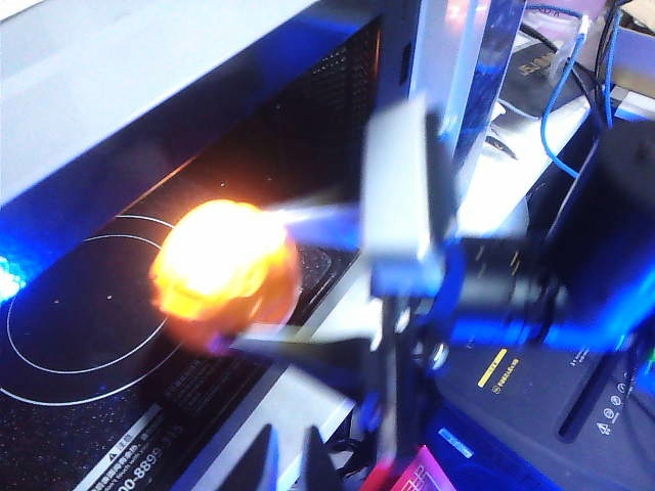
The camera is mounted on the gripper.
**how far is the point at <134, 397> from the orange at <220, 266> in real life
Answer in meters. Return JSON.**
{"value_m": 0.141}

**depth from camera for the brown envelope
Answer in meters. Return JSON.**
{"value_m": null}

**Compare the depth of the point at <529, 146> and the point at <208, 36>; which is closer to the camera? Return JSON.**
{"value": "point at <208, 36>"}

